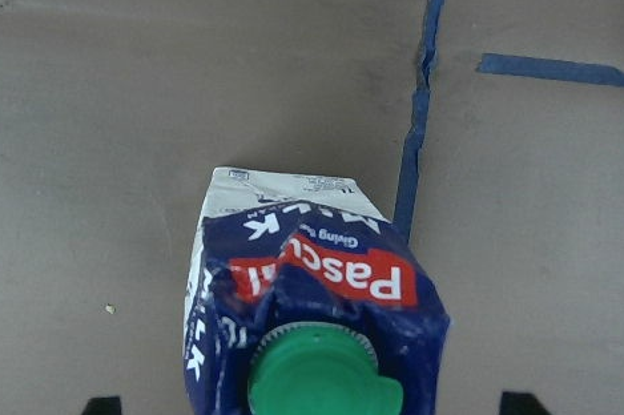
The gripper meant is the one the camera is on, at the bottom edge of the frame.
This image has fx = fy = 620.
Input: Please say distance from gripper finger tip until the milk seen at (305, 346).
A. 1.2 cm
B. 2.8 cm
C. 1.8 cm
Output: B.
